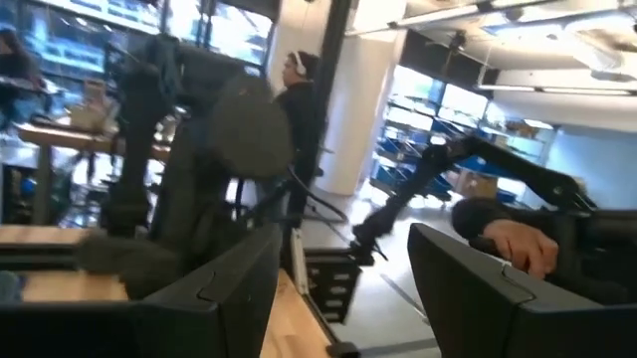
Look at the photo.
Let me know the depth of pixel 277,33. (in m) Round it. 4.23
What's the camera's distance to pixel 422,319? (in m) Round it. 2.23
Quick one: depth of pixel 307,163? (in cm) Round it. 75
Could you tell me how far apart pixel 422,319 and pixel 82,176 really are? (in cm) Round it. 260
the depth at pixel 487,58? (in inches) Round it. 194
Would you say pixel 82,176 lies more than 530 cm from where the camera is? no
